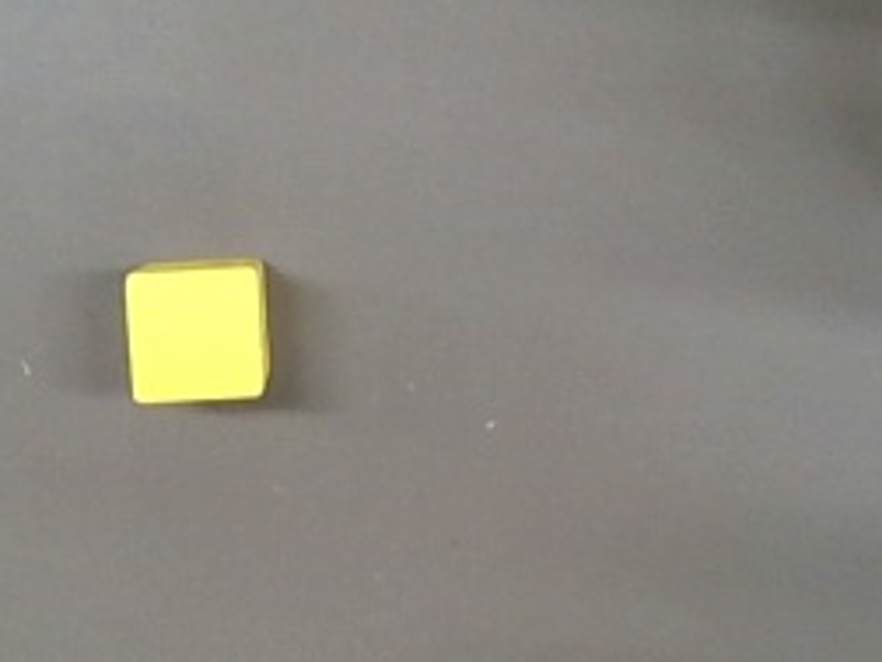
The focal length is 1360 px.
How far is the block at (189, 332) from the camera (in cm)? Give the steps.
Actual size ≈ 5.5 cm
Edges: (124, 332), (271, 332)
Size in pixels = 271 − 124 = 147 px
Distance from the camera = focal length × actual size / size in pixels = 1360 × 5.5 / 147 = 50.9 cm
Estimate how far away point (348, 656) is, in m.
0.569
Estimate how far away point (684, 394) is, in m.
0.552
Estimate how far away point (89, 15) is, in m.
0.542
